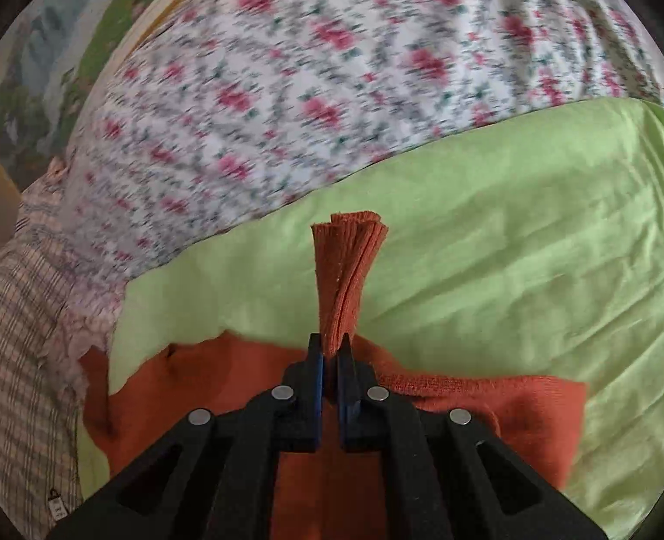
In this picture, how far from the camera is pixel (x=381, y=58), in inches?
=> I'd say 9.6 in.
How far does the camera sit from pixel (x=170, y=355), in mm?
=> Maybe 337 mm.
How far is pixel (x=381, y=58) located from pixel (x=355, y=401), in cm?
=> Estimated: 34.6 cm.
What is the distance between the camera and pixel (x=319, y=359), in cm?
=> Roughly 9.8 cm.
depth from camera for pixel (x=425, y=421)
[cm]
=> Pixel (x=425, y=421) sits about 6.7 cm away.
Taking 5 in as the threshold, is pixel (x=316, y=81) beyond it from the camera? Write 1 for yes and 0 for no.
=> 1
